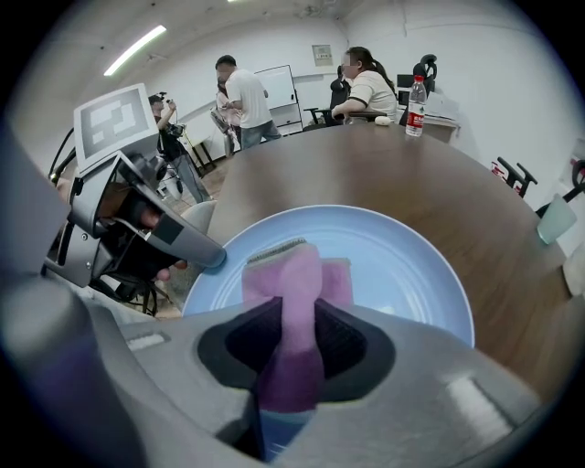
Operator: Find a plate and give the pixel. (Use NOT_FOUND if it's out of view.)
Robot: x=392, y=265
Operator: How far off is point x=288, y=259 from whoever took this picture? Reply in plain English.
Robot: Point x=288, y=259 appears at a camera distance of 12.0 cm.
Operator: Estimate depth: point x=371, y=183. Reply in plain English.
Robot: In camera coordinates, point x=371, y=183 has a depth of 21.9 cm.
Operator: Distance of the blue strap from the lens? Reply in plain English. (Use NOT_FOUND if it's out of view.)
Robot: NOT_FOUND
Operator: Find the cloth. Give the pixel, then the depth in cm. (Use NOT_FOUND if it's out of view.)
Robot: x=291, y=283, 11.0 cm
